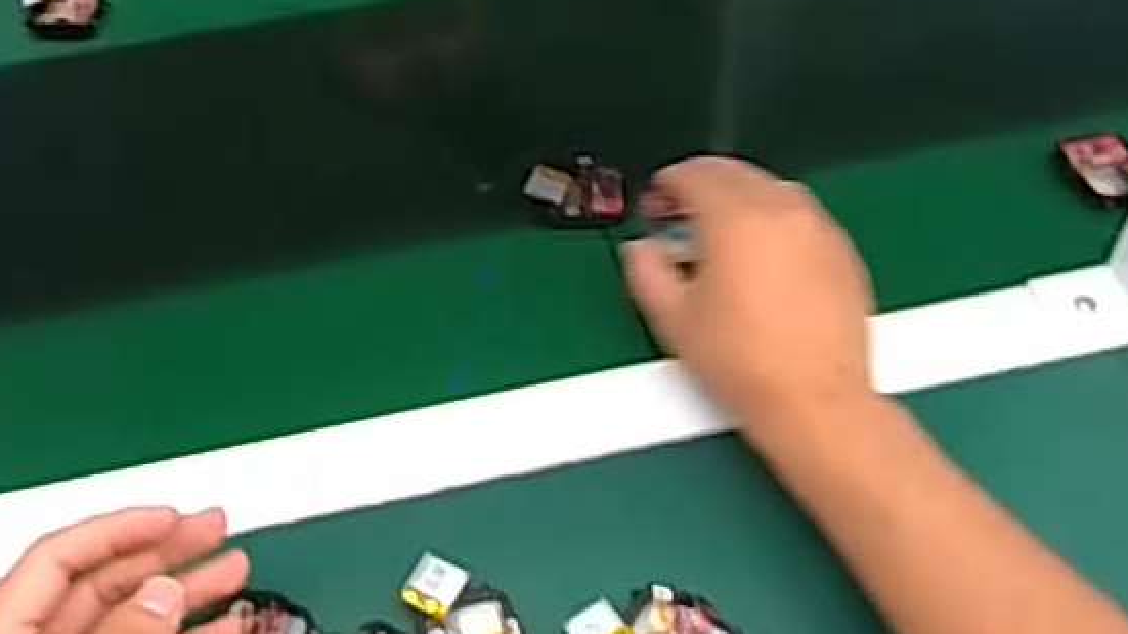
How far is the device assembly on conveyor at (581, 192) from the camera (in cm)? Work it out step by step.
Endpoints: (521, 192), (627, 192)
Actual size ≈ 5.5 cm
Size in the image = 627 − 521 = 106 px
Focal length ≈ 1250 px
Distance from the camera = focal length × actual size / size in the image = 1250 × 5.5 / 106 = 64.9 cm
